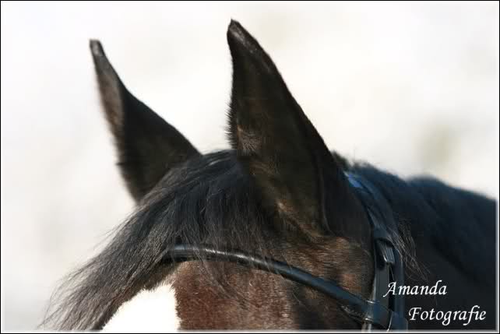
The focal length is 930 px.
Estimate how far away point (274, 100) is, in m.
0.734
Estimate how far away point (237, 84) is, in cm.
73.6
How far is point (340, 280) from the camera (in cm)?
80.9
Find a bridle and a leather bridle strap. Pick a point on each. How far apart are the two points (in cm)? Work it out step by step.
Bridle: pixel (346, 300), depth ≈ 79.9 cm
Leather bridle strap: pixel (293, 275), depth ≈ 79.6 cm
Gap in the image plane ≈ 5.1 cm
Depth gap = 79.9 − 79.6 = 0.3 cm
Straight-line distance = √(gap in the image plane² + depth gap²) = √(5.1² + 0.3²) = 5.1 cm
